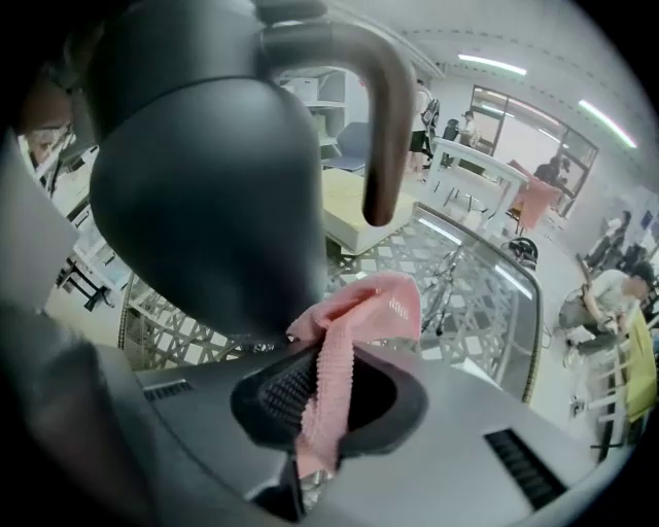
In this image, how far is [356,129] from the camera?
1295 mm

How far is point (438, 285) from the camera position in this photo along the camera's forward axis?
0.613ft

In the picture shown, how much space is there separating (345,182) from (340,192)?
53 millimetres

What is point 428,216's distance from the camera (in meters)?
0.29

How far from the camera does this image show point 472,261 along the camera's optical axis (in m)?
0.21

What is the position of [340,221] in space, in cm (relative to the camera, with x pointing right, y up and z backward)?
(0.8, 5.6, -20.0)

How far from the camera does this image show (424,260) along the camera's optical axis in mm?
218

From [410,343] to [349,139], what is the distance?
1868mm

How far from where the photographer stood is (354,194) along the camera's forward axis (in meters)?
0.26

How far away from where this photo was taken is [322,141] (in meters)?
1.53

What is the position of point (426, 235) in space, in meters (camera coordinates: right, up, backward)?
(0.169, 0.053, -0.257)

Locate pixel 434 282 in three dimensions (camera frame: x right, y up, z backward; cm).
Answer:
(13.7, -2.6, -19.1)

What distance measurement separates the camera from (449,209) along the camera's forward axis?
1.66 m

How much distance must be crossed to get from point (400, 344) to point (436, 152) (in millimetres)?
1128

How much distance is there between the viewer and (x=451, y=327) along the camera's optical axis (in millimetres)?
150
